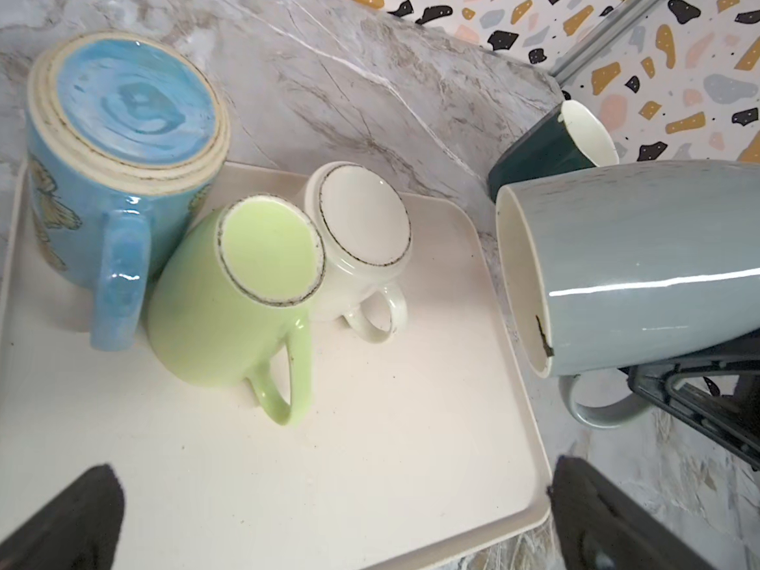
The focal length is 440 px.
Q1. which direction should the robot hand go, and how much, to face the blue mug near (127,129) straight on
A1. 8.8 cm to the left / 4.3 cm up

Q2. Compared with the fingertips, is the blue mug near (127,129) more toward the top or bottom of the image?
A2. top

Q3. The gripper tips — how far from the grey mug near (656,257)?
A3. 13.4 cm

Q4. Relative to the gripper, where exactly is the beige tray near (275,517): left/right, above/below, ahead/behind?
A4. 3.7 cm to the left / 16.2 cm down / 9.5 cm forward

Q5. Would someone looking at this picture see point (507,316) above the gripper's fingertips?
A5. yes

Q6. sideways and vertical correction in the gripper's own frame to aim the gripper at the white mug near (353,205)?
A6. 0.9 cm to the right / 2.1 cm down

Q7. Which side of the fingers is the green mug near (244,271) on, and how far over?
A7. 4.2 cm to the left

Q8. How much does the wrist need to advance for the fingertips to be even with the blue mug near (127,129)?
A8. 11.9 cm

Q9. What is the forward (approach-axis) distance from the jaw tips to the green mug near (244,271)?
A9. 10.6 cm

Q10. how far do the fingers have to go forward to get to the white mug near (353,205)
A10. 19.3 cm

